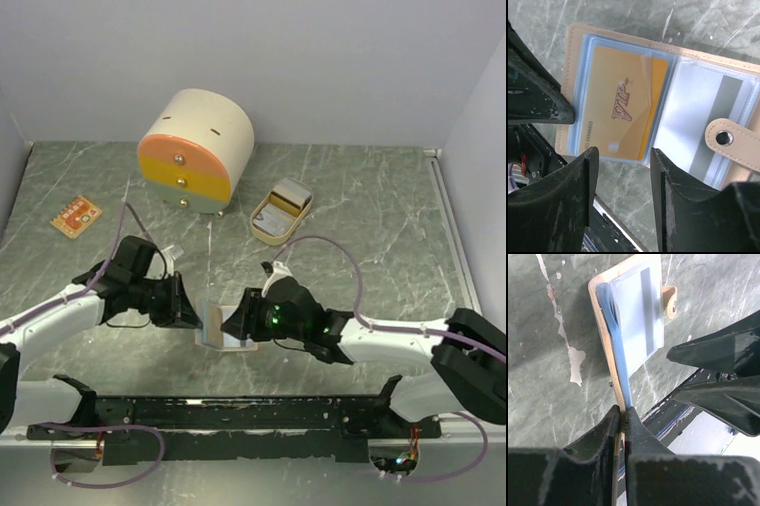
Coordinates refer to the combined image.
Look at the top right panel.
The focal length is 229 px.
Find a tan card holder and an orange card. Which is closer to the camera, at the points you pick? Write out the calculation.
Tan card holder: pixel (750, 149), depth ≈ 14.3 cm
Orange card: pixel (621, 112), depth ≈ 17.8 cm
Compare the depths: 14.3 < 17.8
Answer: tan card holder
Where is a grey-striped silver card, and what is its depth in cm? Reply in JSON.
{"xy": [692, 112], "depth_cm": 17.2}
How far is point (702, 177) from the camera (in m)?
0.17
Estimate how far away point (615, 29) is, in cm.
23.5
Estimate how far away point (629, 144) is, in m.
0.19
